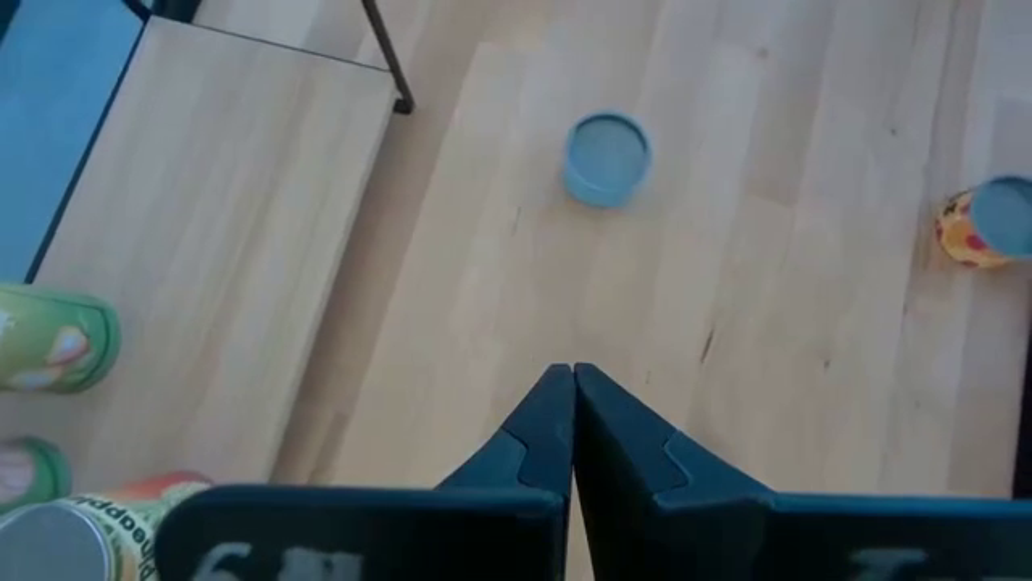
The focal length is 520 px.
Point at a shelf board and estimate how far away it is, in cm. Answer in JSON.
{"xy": [195, 210], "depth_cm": 36.4}
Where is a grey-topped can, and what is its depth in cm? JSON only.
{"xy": [608, 158], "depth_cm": 39.4}
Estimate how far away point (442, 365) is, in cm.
39.0
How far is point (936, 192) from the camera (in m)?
0.413
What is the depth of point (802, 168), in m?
0.417
